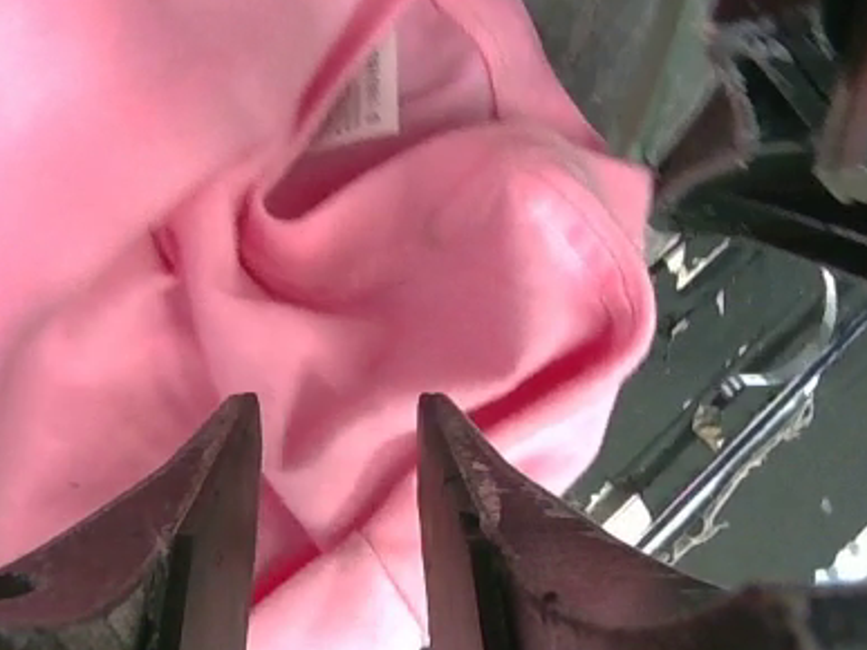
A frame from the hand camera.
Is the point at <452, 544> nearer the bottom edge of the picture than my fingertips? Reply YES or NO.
YES
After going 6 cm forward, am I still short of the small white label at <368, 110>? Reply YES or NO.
YES
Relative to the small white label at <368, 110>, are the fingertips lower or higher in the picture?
lower
